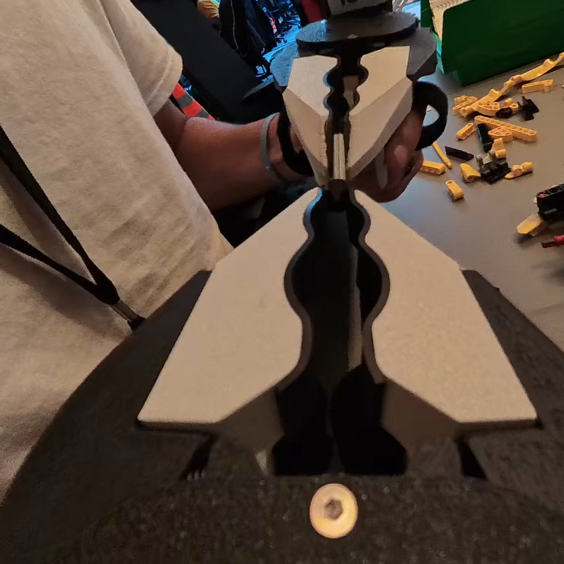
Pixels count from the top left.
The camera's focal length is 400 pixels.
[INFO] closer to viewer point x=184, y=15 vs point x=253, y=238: point x=253, y=238
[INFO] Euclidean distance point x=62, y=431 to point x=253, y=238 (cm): 6
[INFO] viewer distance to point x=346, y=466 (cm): 20
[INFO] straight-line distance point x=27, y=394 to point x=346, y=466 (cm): 15
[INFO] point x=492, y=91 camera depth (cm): 41
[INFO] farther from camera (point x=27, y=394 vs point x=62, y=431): point x=27, y=394
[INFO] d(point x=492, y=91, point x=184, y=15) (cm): 111
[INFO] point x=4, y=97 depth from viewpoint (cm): 23
